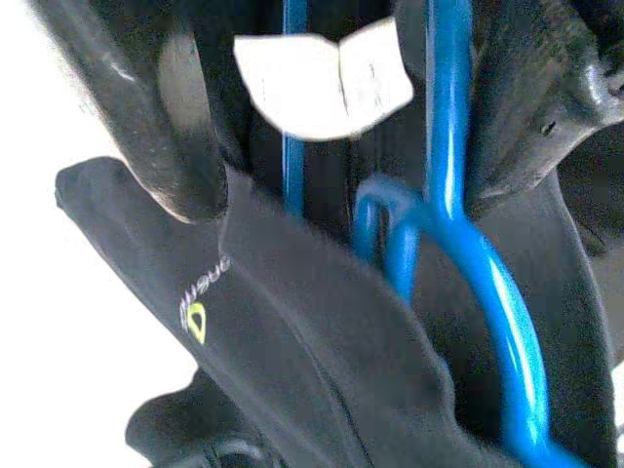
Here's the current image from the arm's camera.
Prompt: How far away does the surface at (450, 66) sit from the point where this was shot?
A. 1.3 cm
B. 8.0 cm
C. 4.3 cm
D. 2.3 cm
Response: B

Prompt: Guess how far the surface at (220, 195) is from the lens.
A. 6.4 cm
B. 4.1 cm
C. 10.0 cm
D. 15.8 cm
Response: C

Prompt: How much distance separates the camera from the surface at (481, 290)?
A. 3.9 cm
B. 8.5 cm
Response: B

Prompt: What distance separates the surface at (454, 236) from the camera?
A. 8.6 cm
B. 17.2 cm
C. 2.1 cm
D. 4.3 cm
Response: A

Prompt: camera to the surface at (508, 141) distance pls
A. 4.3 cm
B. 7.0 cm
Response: B

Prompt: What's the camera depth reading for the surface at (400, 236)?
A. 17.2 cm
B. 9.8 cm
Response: B

